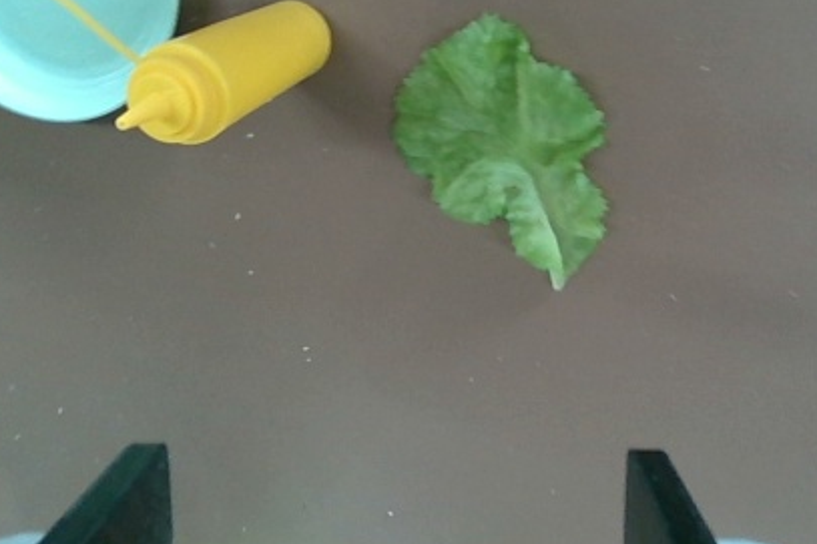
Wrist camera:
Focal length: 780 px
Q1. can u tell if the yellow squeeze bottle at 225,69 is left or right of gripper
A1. left

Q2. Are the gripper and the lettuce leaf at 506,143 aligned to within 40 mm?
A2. no

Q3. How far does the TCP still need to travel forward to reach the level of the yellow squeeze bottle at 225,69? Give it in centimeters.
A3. 20.0

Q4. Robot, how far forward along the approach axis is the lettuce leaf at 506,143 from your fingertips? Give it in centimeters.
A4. 30.6

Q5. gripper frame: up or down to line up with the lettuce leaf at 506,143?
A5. up

